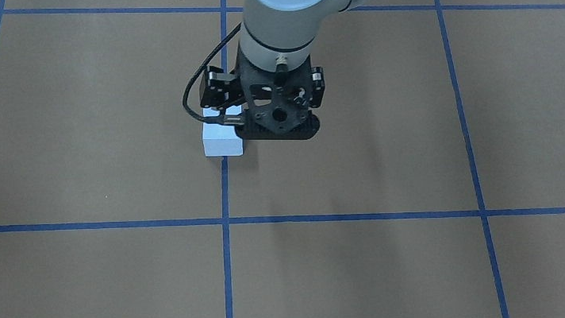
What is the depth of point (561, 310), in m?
0.805
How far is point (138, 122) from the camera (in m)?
0.890
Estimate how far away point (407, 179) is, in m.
0.881
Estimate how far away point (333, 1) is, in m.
0.476
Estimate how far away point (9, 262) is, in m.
0.795
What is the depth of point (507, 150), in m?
0.912
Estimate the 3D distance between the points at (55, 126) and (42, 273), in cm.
23.8
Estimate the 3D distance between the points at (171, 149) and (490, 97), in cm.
55.3
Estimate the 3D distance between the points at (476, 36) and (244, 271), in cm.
60.5
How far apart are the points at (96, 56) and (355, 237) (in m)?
0.531
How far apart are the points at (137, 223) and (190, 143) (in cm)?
15.3
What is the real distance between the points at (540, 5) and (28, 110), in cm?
94.0
